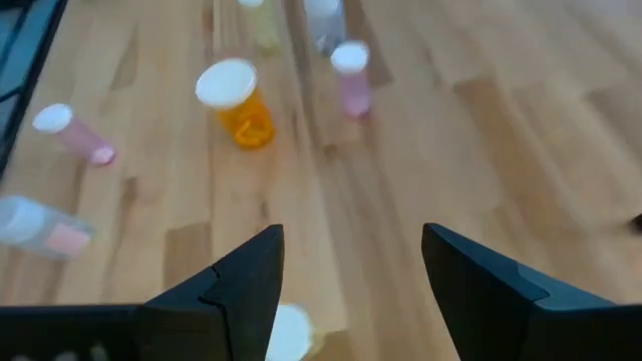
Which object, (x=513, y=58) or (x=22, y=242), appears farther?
(x=513, y=58)

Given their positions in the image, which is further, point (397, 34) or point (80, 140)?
point (397, 34)

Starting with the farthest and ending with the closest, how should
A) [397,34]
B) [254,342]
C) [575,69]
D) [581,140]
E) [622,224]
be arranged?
1. [397,34]
2. [575,69]
3. [581,140]
4. [622,224]
5. [254,342]

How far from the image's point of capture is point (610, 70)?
10.51 inches

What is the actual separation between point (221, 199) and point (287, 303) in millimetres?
104

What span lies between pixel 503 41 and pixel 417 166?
15.9 cm

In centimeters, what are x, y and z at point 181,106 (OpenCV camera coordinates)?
(-15.0, -7.8, 33.2)

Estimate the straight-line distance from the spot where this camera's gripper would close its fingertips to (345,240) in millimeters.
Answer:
130

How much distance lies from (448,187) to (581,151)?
101mm

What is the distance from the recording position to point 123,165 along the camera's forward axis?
12.08 inches

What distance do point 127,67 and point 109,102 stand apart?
0.054m

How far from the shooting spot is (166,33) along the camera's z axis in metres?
0.398

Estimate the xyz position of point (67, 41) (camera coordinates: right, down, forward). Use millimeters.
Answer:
(-345, -188, 426)

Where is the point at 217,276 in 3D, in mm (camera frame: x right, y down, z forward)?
(-23, 20, 69)

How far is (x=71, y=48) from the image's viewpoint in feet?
1.367

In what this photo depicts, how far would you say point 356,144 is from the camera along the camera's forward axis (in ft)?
0.899

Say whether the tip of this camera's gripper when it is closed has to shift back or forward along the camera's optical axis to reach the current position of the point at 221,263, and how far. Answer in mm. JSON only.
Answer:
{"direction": "back", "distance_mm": 33}

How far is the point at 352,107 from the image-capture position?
27.8cm

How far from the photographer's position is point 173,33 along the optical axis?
396 millimetres

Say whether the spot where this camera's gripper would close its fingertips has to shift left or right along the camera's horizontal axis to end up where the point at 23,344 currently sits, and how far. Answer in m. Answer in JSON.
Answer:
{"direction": "left", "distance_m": 0.044}

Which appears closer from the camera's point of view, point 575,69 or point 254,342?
point 254,342

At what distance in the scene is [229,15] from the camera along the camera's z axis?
0.395 metres

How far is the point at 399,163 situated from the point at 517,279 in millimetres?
197

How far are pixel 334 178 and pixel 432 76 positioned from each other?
13.5 cm

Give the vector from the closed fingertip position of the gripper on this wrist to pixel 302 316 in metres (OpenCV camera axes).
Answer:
(-0.022, 0.048, 0.050)

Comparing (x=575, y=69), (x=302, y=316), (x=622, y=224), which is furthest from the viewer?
(x=575, y=69)

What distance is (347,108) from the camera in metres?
0.282
